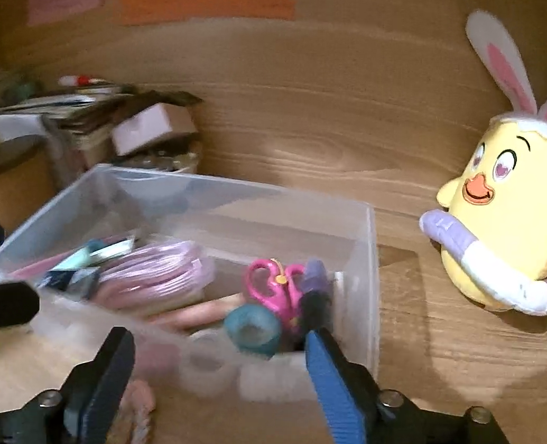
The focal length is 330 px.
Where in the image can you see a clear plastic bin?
(359,230)

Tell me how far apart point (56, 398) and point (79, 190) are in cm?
24.7

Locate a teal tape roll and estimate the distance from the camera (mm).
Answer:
(250,327), 217 mm

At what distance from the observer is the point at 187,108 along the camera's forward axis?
371 mm

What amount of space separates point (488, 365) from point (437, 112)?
0.252m

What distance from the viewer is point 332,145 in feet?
1.197

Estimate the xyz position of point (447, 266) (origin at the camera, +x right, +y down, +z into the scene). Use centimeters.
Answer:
(16.5, 3.7, 27.4)

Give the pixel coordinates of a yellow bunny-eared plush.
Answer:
(514, 225)

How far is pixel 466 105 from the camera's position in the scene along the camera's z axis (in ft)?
0.973

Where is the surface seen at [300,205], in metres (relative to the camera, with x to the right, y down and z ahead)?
(0.022, -0.014, 0.268)

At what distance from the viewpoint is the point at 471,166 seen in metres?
0.269

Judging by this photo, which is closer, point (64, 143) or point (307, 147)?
point (64, 143)

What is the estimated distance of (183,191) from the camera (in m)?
0.283

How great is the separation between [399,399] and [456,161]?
337 mm

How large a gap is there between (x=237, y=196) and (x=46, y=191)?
20.0 cm

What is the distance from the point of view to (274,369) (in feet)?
0.451

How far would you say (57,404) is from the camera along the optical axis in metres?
0.058

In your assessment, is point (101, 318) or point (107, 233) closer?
point (101, 318)

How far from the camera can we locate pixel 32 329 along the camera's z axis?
0.203m
